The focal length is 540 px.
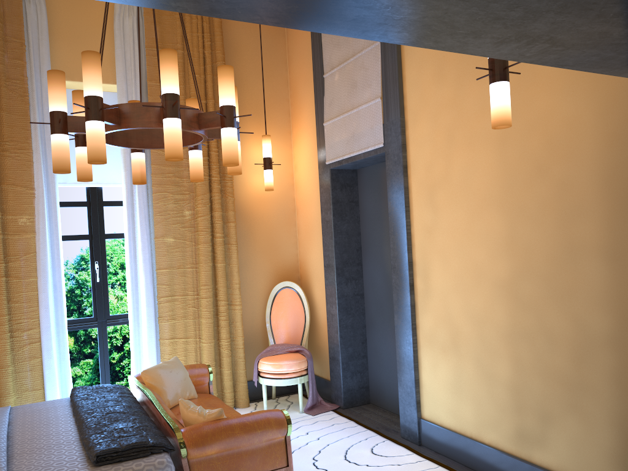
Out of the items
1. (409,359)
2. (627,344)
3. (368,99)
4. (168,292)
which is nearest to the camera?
(627,344)

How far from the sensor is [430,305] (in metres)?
3.79

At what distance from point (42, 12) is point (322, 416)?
4.09 meters

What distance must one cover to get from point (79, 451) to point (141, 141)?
1.78 metres

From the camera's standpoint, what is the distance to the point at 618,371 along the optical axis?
2.58m

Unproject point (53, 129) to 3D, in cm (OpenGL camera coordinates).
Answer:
(-135, 61, -283)

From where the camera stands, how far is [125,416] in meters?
3.02

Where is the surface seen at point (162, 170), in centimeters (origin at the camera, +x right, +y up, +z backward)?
(-134, 68, -483)

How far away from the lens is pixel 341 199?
4913 millimetres

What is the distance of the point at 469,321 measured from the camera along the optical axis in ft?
11.3

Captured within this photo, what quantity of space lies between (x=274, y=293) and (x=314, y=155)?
1.40m

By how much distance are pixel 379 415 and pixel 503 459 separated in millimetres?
1543

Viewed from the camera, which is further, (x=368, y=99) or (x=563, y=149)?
(x=368, y=99)

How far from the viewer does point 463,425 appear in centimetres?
355

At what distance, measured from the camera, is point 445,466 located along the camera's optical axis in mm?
3538

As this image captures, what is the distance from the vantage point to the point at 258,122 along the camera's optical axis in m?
5.42

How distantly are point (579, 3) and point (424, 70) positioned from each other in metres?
2.31

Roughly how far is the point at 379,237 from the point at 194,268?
1.70 meters

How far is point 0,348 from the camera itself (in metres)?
4.17

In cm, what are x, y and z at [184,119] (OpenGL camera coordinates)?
(-69, 67, -289)

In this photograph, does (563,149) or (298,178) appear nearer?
(563,149)

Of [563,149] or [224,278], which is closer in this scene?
[563,149]

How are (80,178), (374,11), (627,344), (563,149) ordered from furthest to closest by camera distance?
(80,178) → (563,149) → (627,344) → (374,11)
